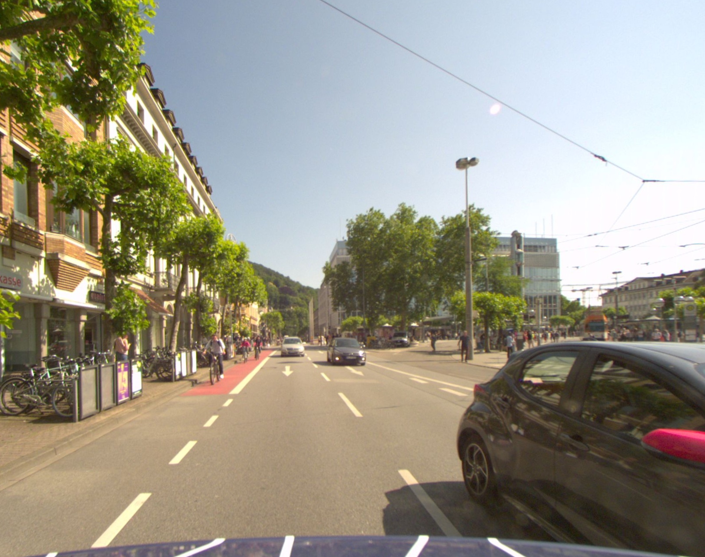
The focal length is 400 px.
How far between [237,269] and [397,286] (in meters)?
26.2

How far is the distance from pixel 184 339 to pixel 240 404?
22693 millimetres

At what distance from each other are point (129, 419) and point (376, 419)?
201 inches

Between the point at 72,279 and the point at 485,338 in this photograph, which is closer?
the point at 72,279

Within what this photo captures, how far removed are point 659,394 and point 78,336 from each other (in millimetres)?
16986

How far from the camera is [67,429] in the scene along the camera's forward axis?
6.09 meters

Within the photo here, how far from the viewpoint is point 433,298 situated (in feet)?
186

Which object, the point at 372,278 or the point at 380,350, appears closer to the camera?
the point at 380,350

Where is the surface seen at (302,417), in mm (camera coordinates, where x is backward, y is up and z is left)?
(-7905, -2895, 1059)

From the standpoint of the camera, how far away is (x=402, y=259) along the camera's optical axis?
1765 inches

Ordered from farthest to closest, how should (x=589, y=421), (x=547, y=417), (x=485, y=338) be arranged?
1. (x=485, y=338)
2. (x=547, y=417)
3. (x=589, y=421)

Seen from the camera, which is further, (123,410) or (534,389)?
(123,410)

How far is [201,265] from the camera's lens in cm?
1731

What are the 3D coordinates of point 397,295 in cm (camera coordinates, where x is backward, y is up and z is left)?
(-5192, -235, -530)

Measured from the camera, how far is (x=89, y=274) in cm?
1456

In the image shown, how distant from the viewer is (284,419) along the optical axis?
782 cm

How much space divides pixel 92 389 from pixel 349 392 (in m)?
7.48

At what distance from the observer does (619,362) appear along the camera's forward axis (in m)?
28.3

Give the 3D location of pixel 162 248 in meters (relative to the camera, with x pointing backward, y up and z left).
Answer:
(-15.10, 1.23, 7.56)

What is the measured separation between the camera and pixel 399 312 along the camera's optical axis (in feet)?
180

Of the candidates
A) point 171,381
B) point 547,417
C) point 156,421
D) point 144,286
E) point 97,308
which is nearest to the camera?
point 547,417

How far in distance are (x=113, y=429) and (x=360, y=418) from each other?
488 centimetres

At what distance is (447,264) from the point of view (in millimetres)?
52136
